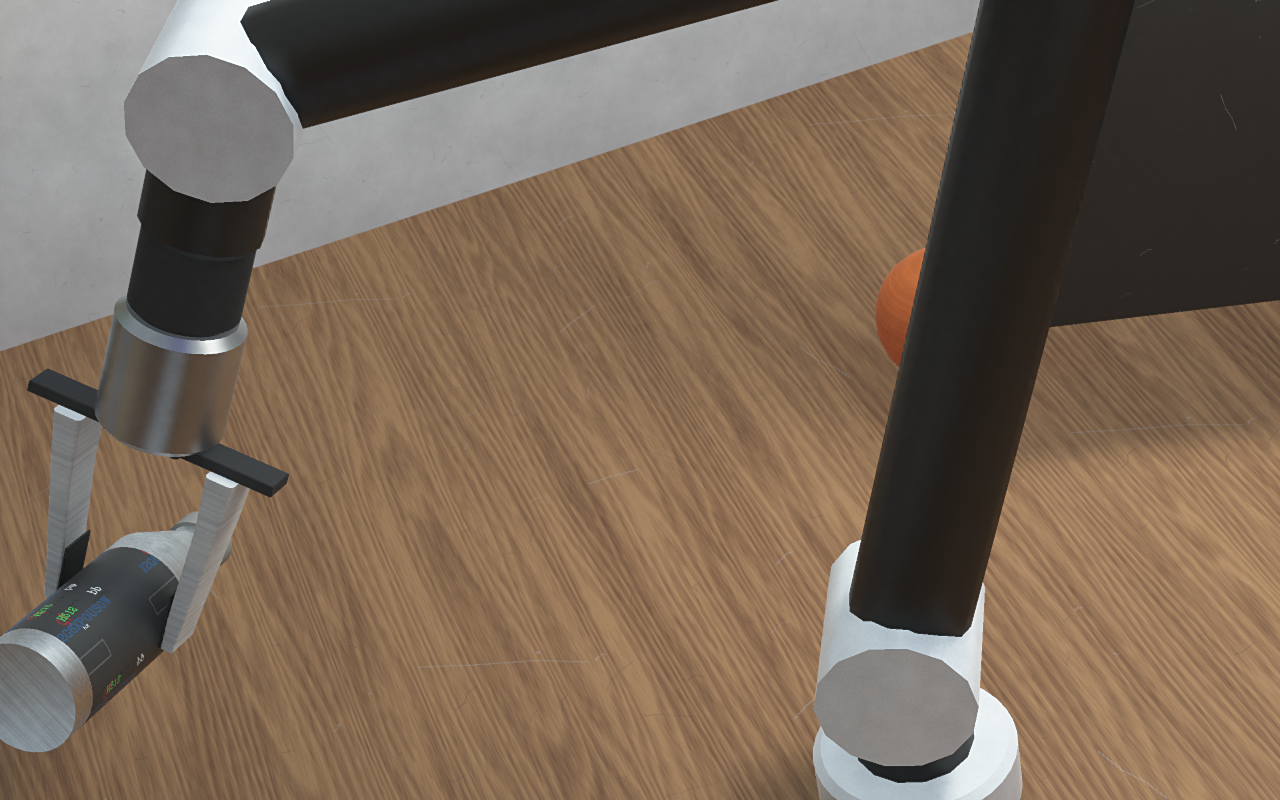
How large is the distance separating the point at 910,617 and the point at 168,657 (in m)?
0.457

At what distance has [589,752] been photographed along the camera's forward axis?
1349mm

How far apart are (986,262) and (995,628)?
0.349 m

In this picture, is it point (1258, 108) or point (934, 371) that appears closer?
point (934, 371)

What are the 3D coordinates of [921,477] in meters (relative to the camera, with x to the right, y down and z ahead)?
(0.117, 0.032, 1.141)

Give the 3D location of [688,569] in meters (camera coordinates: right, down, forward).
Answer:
(0.025, 0.089, 1.447)

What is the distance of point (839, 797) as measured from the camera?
4.112 feet

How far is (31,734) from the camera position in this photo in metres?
1.220

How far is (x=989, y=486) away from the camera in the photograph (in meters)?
1.146

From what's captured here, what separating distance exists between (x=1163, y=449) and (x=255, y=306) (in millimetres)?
581

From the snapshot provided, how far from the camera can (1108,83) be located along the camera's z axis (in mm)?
1031

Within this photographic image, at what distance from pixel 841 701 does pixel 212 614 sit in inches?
16.53

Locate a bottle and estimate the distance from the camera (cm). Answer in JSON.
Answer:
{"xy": [89, 637], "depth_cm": 122.6}

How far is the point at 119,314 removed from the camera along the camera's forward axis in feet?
3.943

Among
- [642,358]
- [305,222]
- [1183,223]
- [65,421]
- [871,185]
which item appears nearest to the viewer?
[65,421]

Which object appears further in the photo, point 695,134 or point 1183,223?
point 695,134

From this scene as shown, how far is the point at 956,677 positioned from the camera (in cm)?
118.9

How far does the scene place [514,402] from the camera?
1589 millimetres
